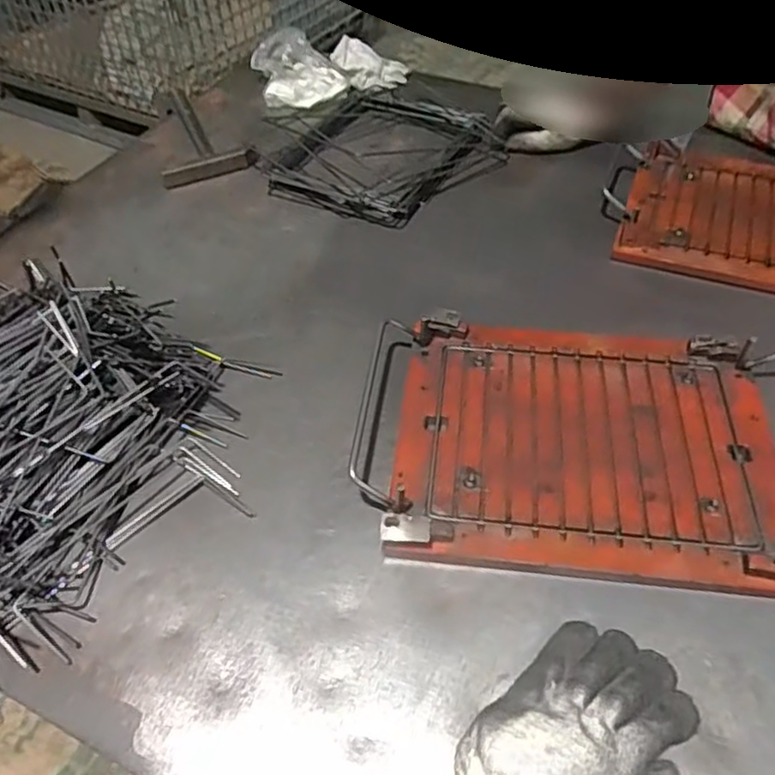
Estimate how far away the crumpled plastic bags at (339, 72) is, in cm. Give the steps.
Opposite edges: (251, 67), (408, 68)
Real size ≈ 23.7 cm
Size in pixels = √((408 − 251)² + (68 − 67)²) = 157 px
Focal length ≈ 670 px
Depth = focal length × real size ÷ size in pixels = 670 × 23.7 ÷ 157 = 101.1 cm
